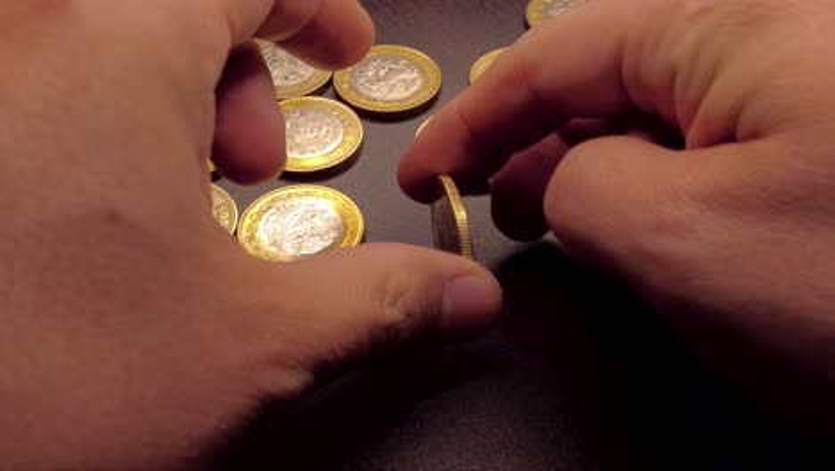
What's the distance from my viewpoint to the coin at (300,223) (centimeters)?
about 23.3 centimeters
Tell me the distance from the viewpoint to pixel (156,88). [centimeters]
about 16.3 centimeters
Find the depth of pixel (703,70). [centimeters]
about 17.3 centimeters
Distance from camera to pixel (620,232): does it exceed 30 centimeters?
no
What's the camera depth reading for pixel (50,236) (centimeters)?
about 15.5 centimeters
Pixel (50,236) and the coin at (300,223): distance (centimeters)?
about 8.1 centimeters
